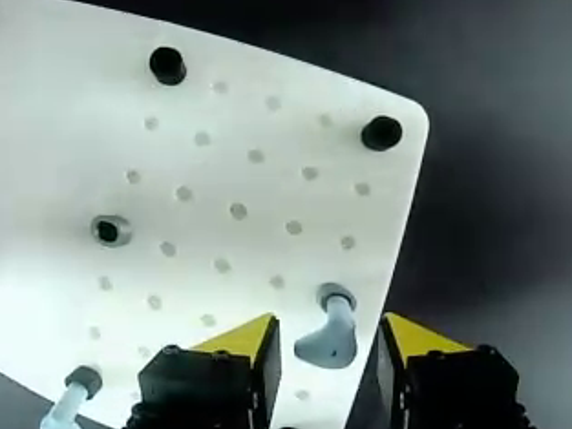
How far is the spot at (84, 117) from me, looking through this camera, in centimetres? Around 12.9 cm.
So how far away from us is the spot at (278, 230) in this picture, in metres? Around 0.135 m.
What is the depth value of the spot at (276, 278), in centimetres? Around 13.5 cm.
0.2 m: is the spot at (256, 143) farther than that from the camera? No.
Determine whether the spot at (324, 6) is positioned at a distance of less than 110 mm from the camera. No.
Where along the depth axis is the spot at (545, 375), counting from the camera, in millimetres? Around 151 mm.
